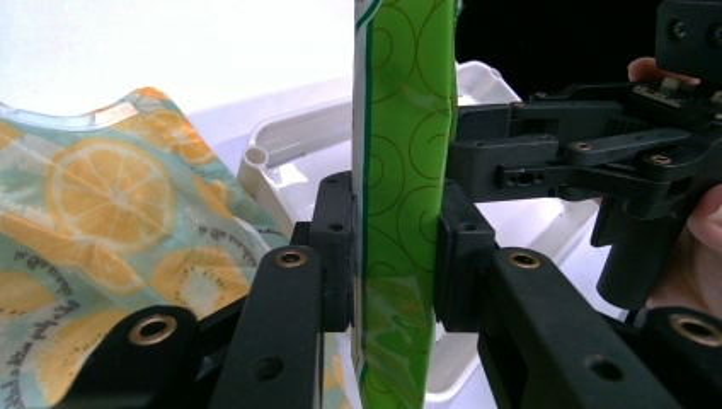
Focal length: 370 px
1. Find the distance between the spot at pixel x=193, y=125 and the camera. Reply in plain English.
From the viewpoint of this photo, the spot at pixel x=193, y=125 is 26.7 centimeters away.
2. What distance separates the spot at pixel x=186, y=258 from the camera? Reply in plain English.
The camera depth at the spot at pixel x=186, y=258 is 17.1 centimeters.
3. Report the depth value at the bag at x=401, y=171. Reply in plain English.
The camera is separated from the bag at x=401, y=171 by 8.3 centimeters.
